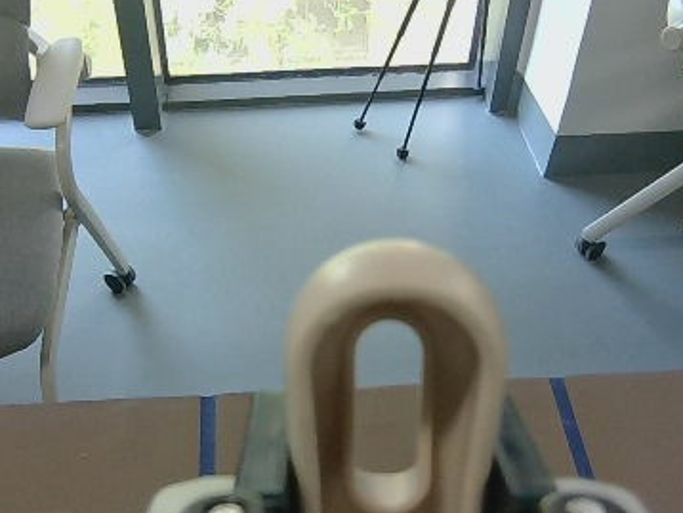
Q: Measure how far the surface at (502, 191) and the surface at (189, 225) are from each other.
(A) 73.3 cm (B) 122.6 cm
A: (A)
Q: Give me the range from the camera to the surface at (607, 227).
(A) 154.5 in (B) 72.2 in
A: (B)
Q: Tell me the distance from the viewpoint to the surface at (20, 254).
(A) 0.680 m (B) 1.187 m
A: (B)
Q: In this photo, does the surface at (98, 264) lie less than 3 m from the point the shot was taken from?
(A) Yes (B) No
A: (A)
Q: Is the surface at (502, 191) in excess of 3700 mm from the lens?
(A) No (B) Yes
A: (A)
